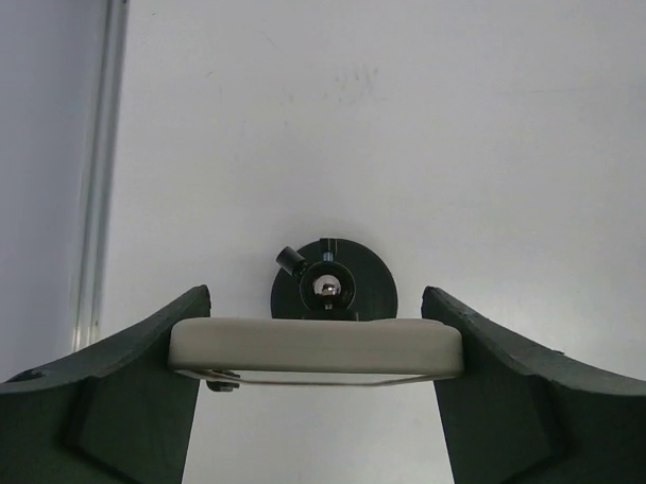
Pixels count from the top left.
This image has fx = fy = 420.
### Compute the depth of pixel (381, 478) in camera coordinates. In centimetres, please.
Depth: 36.0 cm.

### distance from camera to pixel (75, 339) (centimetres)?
Its depth is about 44.2 cm.

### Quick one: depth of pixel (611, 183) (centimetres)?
Close to 37.9 cm.

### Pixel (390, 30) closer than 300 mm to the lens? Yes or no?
no

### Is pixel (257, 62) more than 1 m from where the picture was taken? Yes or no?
no

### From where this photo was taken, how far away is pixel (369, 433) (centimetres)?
About 36.8 cm.

